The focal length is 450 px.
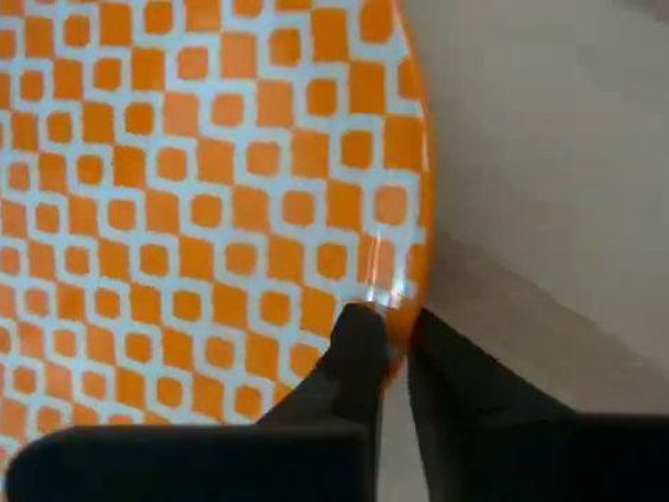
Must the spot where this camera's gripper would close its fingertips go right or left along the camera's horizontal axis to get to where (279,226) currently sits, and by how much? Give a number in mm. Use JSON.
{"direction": "left", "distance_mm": 29}

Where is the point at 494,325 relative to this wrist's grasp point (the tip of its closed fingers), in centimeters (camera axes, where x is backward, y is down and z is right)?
(-0.2, 0.0, 2.5)

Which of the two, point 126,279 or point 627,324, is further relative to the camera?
point 126,279

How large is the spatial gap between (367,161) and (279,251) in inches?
1.29

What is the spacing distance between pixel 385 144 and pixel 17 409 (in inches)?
5.52

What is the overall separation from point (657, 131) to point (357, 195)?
0.223 feet

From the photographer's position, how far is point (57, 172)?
13.8 cm

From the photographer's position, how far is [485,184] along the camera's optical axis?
0.357 feet

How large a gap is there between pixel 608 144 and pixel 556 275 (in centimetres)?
3.2

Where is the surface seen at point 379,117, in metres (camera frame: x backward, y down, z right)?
(-0.107, -0.032, 0.011)

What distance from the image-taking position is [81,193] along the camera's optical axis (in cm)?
13.6

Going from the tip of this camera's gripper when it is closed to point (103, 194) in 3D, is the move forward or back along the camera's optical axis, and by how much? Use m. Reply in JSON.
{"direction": "forward", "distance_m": 0.025}

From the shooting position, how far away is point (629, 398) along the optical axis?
10.1cm

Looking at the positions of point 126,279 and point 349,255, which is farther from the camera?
point 126,279

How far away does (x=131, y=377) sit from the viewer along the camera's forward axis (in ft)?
0.436

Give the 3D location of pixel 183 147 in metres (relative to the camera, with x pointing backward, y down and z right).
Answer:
(-0.127, -0.029, -0.042)

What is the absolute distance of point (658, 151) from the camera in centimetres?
9.6

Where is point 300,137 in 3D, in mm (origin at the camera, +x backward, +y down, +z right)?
(-116, -29, -9)

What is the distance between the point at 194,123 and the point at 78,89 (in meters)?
0.040

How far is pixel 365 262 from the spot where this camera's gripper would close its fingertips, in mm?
17

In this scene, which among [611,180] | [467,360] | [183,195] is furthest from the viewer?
[183,195]

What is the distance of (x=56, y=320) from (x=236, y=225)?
0.067 m

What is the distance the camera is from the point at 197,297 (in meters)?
0.127

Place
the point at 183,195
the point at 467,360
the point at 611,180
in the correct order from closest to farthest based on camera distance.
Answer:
1. the point at 467,360
2. the point at 611,180
3. the point at 183,195

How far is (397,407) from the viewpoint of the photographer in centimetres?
12.1

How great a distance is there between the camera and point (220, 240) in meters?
0.124

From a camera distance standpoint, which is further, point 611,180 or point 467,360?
point 611,180
